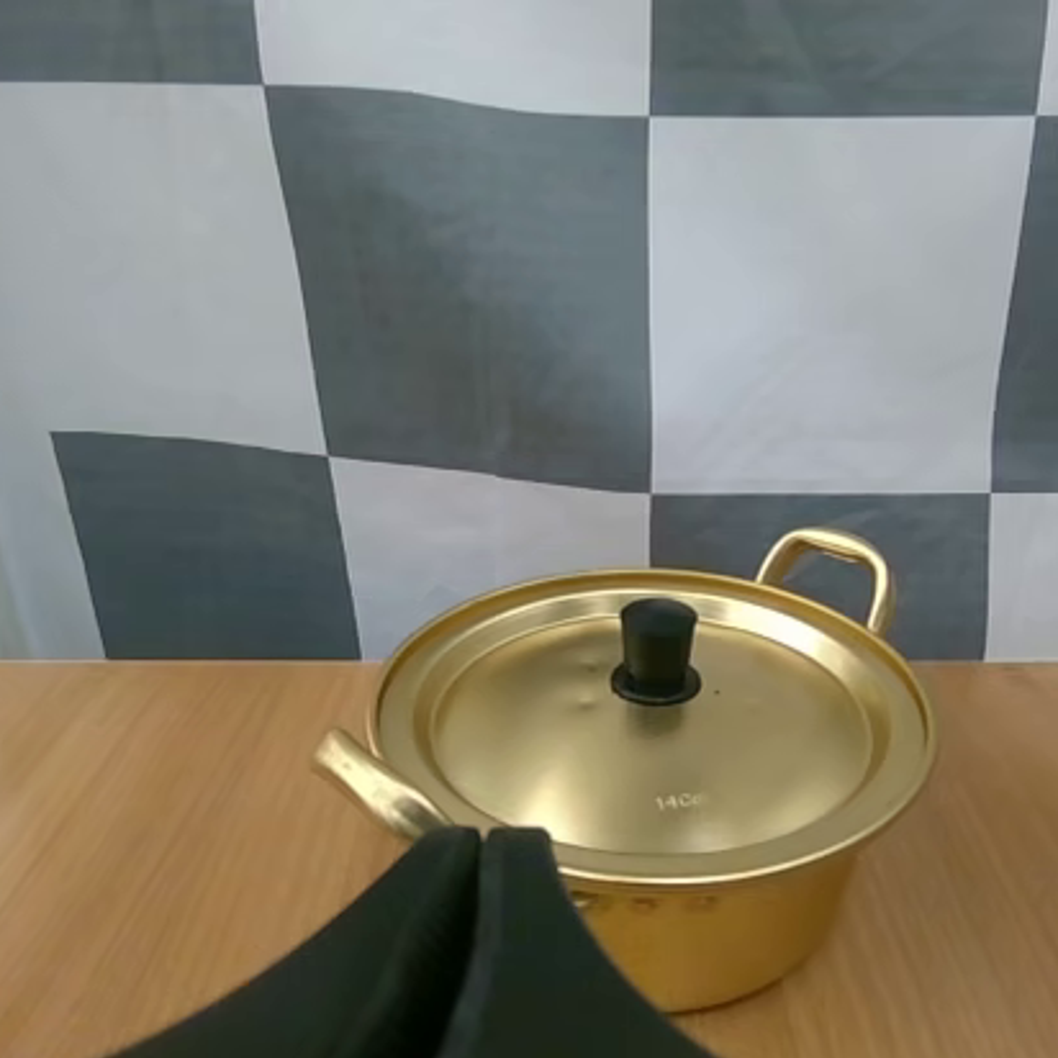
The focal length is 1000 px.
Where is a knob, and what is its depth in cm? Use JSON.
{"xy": [656, 674], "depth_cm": 29.6}
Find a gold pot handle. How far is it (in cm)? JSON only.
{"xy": [802, 540], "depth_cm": 37.1}
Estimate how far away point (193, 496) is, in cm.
50.7
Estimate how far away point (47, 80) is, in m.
0.42
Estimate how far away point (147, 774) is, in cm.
39.1
